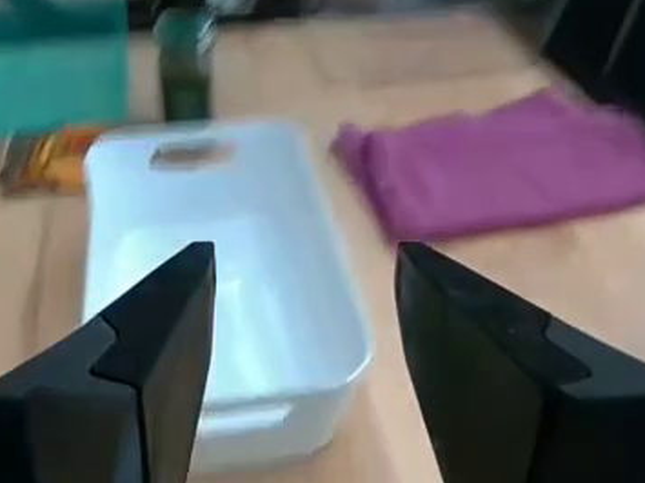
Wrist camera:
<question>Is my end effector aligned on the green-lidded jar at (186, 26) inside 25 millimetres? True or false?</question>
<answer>false</answer>
